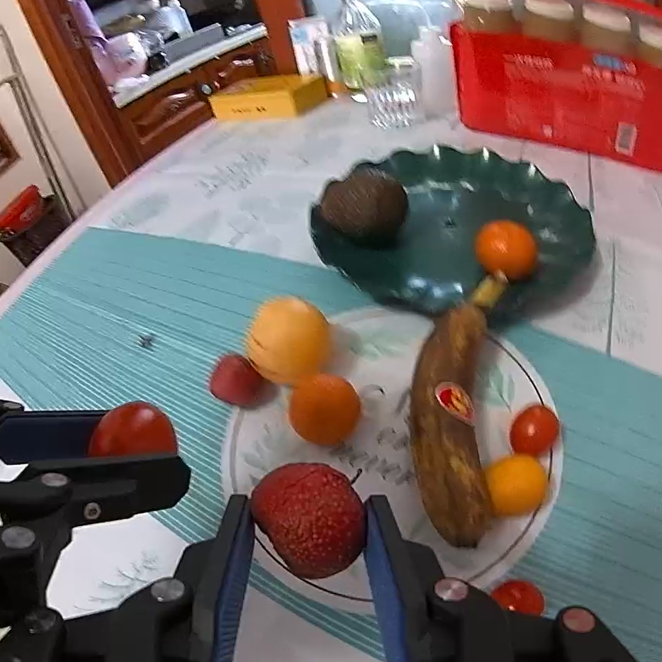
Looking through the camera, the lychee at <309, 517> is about 4.1 in away.
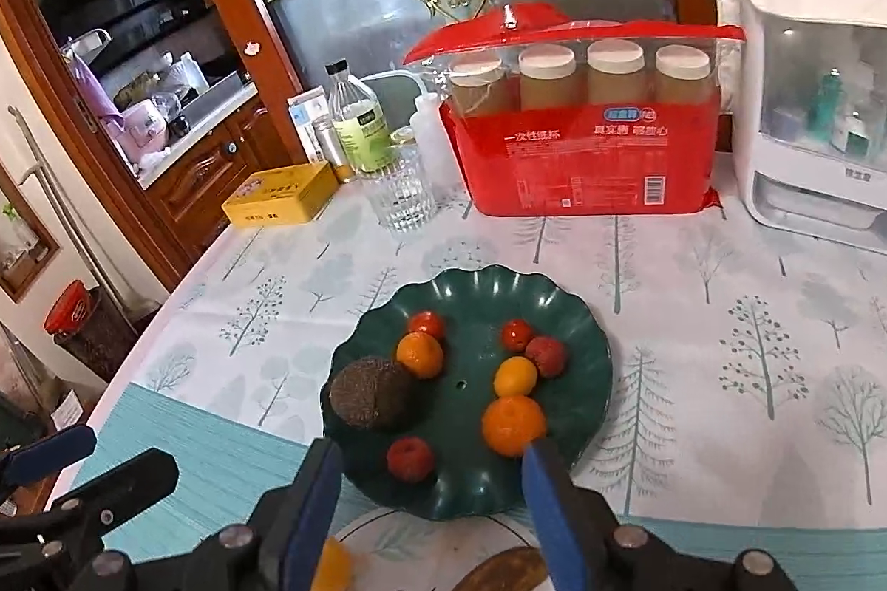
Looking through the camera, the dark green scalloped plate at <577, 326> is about 14.3 in away.
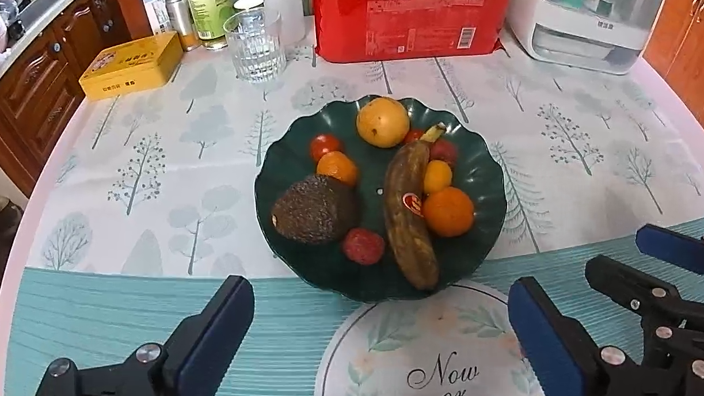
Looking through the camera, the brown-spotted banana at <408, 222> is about 11.4 in away.
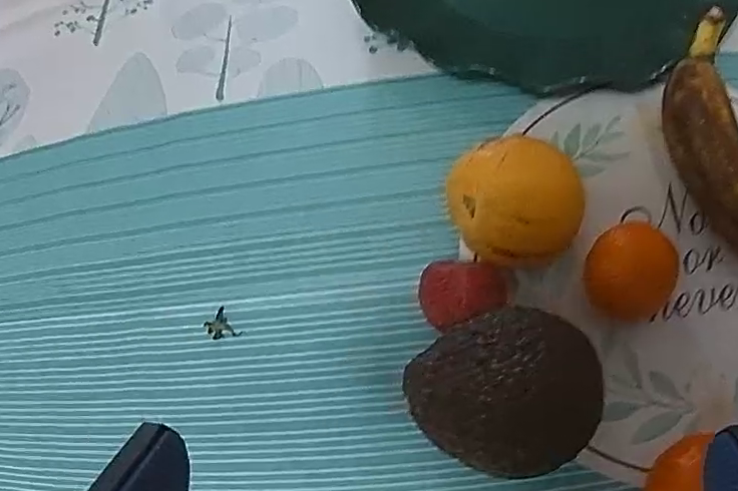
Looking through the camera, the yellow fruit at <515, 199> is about 8.8 in away.
